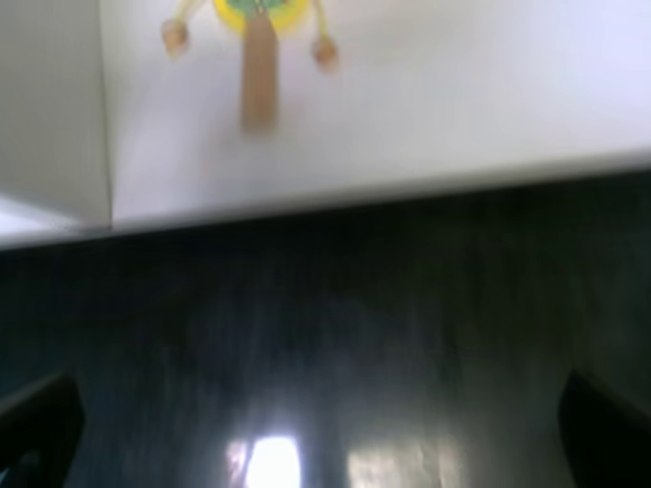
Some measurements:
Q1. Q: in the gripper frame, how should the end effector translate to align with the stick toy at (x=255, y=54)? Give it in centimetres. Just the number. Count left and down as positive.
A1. (2.3, -5.4)

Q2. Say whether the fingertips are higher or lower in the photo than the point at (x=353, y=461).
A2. higher

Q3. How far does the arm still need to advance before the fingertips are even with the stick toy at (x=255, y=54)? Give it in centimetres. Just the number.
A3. 17.0

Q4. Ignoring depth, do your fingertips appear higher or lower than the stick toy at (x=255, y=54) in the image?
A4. lower

